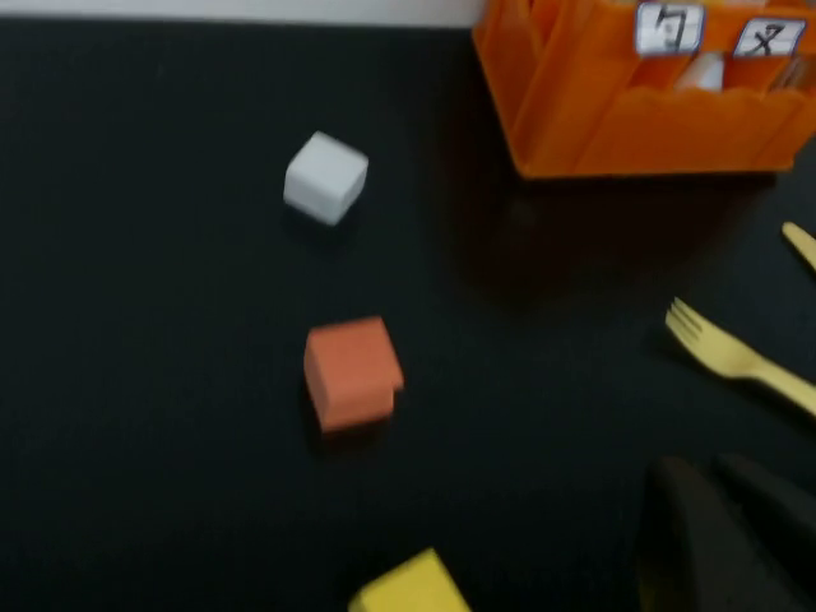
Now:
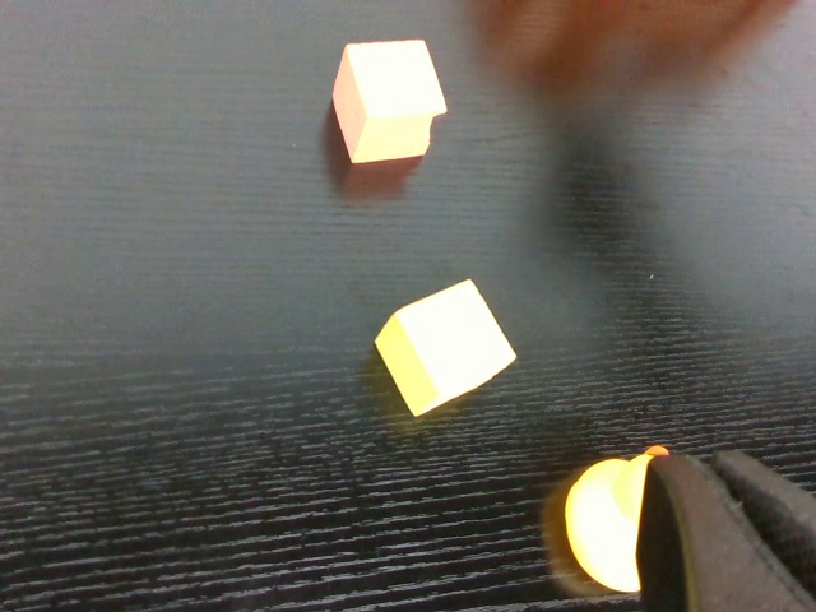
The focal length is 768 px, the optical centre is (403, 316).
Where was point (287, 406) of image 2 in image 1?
out of view
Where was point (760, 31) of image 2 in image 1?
[712, 247]
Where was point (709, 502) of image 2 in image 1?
on the gripper
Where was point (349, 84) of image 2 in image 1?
[314, 367]
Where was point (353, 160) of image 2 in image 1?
[323, 429]
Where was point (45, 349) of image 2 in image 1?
out of view
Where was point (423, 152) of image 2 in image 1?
[391, 412]
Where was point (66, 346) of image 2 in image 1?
out of view
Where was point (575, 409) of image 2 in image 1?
out of view
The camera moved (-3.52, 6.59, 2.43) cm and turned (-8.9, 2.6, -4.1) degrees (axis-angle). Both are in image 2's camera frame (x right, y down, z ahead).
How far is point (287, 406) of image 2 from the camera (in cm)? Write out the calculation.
In image 1: out of view, so can't triangulate
Depth ≈ 30.6 cm
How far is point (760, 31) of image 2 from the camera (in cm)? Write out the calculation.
In image 1: (712, 247)
Lens distortion: small
With the camera's turn undone = (712, 247) rotated by (8.9, -2.6, 4.1) degrees = (687, 148)
Parallax in y = 148 - 31 = 117 px
Pixels from centre = 148 - 316 = -168 px
Depth = (focal length * move down - pixels from centre * move ahead) / parallax = (768 * 6.59 - (-168) * 2.43) / 117 = (5061.12 - (-408.24)) / 117 = 5469.36 / 117 = 46.7 cm
